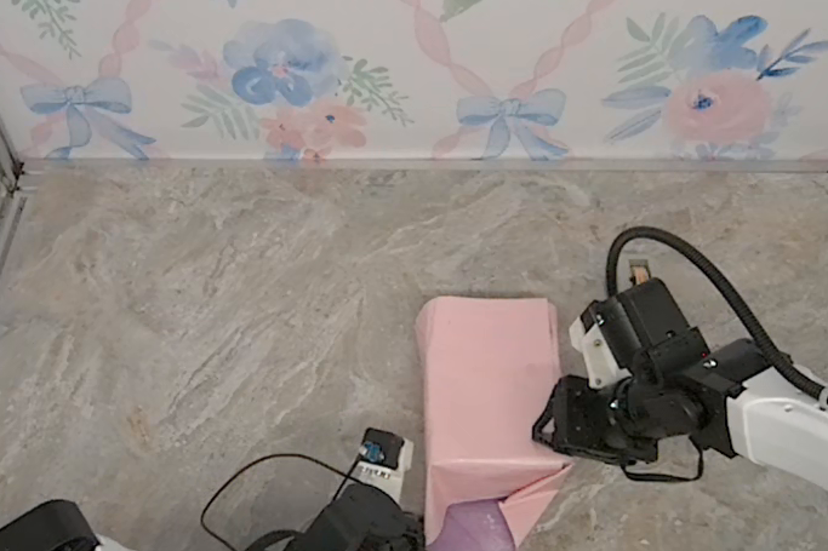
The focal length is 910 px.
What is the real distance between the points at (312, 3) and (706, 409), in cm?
68.5
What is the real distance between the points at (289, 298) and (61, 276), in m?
0.288
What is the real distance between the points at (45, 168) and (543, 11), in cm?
70.3
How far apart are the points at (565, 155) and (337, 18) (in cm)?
38.9
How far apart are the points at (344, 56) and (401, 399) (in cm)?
44.8
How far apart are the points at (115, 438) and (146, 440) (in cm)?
3.3
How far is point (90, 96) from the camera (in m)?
1.199
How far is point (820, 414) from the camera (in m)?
0.584
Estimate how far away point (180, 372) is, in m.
1.038
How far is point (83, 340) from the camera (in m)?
1.064
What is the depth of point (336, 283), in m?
1.121
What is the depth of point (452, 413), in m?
0.927
